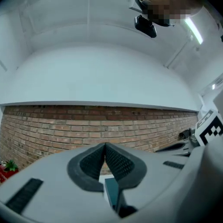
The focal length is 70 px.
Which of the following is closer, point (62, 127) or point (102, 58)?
point (62, 127)

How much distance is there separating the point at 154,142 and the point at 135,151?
859mm

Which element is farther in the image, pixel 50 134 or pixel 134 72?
pixel 134 72

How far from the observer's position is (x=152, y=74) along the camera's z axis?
38.65 inches

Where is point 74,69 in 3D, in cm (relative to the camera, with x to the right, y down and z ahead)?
(-42.8, -50.7, 63.1)

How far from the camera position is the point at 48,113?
20.78 inches

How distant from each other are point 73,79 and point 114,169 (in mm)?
766

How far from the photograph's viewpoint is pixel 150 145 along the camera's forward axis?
26.31 inches

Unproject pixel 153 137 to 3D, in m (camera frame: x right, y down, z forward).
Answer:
(0.524, 0.314, 0.716)

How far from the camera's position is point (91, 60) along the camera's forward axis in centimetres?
74.9

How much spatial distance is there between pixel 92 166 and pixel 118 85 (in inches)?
27.74

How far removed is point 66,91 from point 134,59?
1.270m

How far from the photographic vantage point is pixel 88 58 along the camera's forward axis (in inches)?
29.87

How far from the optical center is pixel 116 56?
0.917 metres

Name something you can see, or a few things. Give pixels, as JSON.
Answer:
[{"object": "teal box", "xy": [112, 192]}]

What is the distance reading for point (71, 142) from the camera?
1.653 feet

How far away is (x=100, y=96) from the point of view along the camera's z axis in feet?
1.886
